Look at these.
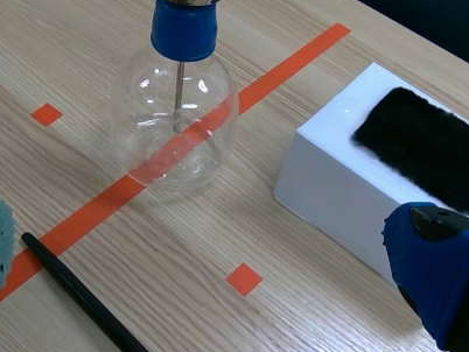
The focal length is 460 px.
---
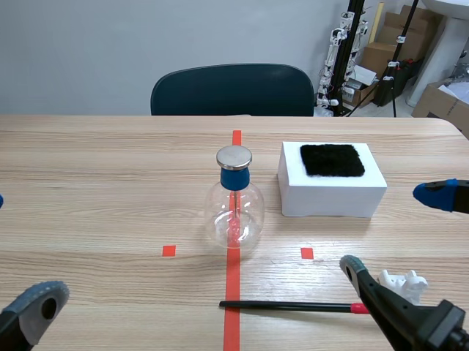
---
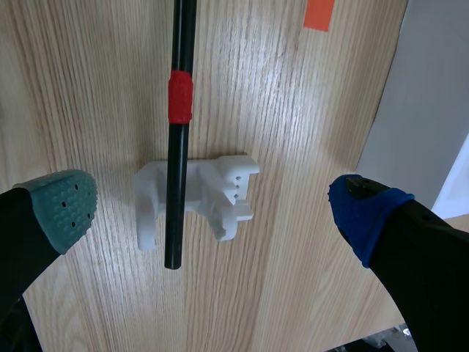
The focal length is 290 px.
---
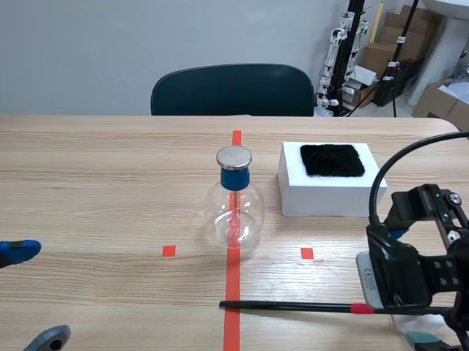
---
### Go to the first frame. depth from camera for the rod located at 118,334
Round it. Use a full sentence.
The estimated depth of the rod located at 118,334 from the camera is 11 inches.

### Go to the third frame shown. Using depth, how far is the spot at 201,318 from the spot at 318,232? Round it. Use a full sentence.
The distance of the spot at 201,318 from the spot at 318,232 is about 6 inches.

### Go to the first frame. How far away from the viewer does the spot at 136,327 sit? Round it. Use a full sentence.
The scene depth at the spot at 136,327 is 11 inches.

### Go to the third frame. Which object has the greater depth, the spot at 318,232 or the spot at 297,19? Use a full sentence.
Of the spot at 318,232 and the spot at 297,19, the more distant from the viewpoint is the spot at 318,232.

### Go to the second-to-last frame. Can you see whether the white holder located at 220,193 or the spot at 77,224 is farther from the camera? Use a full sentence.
Of the white holder located at 220,193 and the spot at 77,224, the one farther from the camera is the white holder located at 220,193.

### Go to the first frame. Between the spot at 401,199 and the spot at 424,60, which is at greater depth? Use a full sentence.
As for the spot at 401,199 and the spot at 424,60, the farther away is the spot at 424,60.

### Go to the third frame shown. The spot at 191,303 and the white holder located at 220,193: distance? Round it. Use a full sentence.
Going straight from the spot at 191,303 to the white holder located at 220,193 covers 6 inches.

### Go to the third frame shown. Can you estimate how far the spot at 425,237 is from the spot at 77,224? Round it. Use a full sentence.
The spot at 425,237 lies at a distance from the spot at 77,224 of about 4 inches.

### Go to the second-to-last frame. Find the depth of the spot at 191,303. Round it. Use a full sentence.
The z-distance from the camera to the spot at 191,303 is 11 inches.

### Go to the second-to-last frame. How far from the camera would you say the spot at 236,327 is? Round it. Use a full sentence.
The range from the camera to the spot at 236,327 is 13 inches.

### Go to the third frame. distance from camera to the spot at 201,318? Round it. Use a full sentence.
The camera sees the spot at 201,318 at a depth of 12 inches.

